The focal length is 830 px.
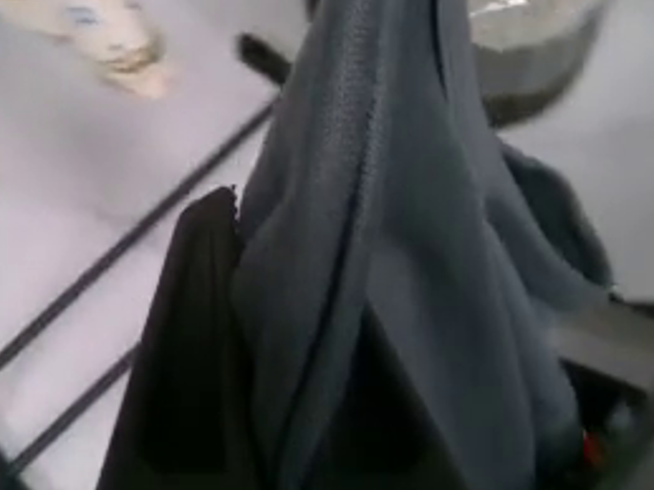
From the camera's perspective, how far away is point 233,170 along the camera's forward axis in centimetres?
120.2

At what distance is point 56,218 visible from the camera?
1.202 meters

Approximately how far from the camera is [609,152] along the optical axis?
1169 mm

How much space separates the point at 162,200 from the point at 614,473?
89.6 cm

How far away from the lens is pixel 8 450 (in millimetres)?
1063

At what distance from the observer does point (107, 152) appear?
4.077ft

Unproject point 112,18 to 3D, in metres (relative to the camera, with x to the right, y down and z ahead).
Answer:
(-0.156, -0.165, 0.578)

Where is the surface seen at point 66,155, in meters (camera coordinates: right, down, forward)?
(-0.411, -0.141, 1.246)

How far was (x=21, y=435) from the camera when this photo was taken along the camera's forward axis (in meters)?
1.069

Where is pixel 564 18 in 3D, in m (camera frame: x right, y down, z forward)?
(0.227, -0.222, 0.854)

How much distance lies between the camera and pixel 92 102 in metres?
1.279

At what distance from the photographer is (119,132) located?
1256 mm

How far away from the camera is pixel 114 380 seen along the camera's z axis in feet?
3.573
